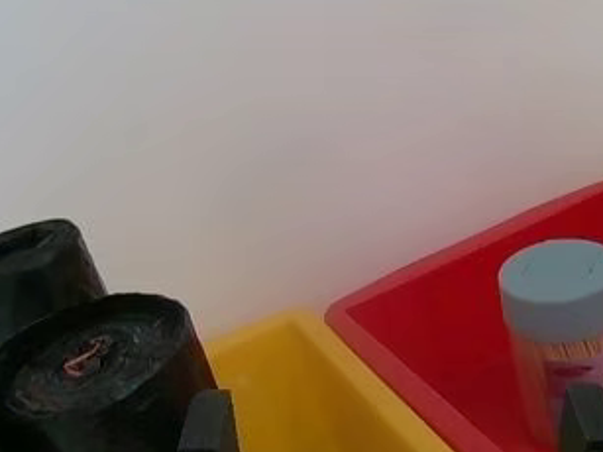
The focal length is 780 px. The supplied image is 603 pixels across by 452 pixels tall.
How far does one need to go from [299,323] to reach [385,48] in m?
0.144

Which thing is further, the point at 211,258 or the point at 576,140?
the point at 576,140

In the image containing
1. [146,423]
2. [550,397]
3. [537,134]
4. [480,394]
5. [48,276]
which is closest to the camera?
[146,423]

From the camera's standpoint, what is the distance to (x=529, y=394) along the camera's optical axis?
328mm

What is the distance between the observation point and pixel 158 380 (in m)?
0.163

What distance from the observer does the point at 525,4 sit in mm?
412

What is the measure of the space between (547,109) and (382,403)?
0.741 ft

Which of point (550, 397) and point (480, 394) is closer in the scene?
point (550, 397)

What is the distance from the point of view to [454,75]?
40.9 cm

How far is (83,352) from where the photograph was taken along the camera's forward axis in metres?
0.179

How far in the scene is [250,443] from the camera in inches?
14.69

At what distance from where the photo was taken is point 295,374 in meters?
0.368

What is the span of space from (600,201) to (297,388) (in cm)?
18.7

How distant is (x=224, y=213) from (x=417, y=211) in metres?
0.106

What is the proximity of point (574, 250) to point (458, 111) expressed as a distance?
0.402ft

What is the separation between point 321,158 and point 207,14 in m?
0.086

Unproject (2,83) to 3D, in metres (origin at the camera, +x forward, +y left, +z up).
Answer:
(0.342, 0.123, 0.058)

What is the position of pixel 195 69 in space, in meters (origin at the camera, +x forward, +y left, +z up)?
(0.366, 0.047, 0.070)

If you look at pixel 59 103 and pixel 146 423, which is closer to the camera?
pixel 146 423

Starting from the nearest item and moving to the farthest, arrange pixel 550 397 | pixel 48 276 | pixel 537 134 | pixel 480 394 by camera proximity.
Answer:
pixel 48 276 < pixel 550 397 < pixel 480 394 < pixel 537 134

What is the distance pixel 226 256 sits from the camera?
394 mm

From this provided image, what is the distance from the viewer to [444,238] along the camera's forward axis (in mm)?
433

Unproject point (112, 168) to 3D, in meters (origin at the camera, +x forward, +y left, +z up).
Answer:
(0.366, 0.085, 0.025)
